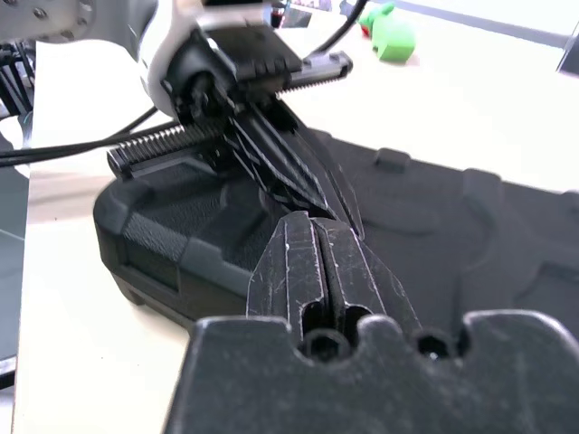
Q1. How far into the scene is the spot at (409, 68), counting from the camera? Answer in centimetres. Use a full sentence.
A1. From the lens, the spot at (409, 68) is about 56.1 centimetres away.

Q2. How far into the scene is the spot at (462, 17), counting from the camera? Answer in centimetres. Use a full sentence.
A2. From the lens, the spot at (462, 17) is about 72.1 centimetres away.

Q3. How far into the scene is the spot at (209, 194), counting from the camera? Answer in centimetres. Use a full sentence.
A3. From the lens, the spot at (209, 194) is about 16.7 centimetres away.

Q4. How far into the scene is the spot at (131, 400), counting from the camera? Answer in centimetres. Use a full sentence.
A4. From the lens, the spot at (131, 400) is about 14.4 centimetres away.

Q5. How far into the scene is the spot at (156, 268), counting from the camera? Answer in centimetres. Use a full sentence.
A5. From the lens, the spot at (156, 268) is about 15.4 centimetres away.

